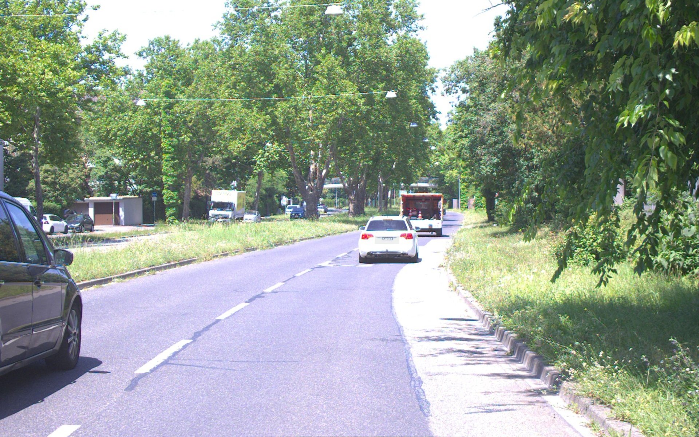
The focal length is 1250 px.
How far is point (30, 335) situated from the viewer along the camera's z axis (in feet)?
31.4

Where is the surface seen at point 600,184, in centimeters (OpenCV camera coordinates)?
(250, -29, 1231)

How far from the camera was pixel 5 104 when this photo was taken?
5218cm

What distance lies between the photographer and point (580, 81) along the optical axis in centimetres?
1024

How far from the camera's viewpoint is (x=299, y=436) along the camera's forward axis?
8547 millimetres

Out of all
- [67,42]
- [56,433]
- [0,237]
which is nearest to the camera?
[56,433]

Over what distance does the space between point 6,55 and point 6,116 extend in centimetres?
253

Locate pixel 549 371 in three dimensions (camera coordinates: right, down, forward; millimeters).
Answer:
(1873, 1451, 11541)

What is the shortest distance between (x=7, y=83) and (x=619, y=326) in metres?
43.1

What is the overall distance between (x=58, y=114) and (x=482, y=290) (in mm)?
38510

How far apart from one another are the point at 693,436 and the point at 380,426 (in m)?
2.84

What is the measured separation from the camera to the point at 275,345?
47.9ft

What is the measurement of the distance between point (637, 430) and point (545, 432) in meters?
0.89

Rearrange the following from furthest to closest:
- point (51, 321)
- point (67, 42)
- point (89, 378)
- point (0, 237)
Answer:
1. point (67, 42)
2. point (89, 378)
3. point (51, 321)
4. point (0, 237)

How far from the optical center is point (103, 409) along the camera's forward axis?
9643 mm

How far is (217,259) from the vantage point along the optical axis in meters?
36.9

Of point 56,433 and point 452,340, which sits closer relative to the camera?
point 56,433

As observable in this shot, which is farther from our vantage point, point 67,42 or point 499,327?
point 67,42

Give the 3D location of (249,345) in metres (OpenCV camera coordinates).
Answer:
(-1.14, 1.51, 14.46)

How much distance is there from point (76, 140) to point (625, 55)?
2437 inches

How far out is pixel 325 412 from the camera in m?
9.56

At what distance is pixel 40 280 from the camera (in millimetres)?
10300

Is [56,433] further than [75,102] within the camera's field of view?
No
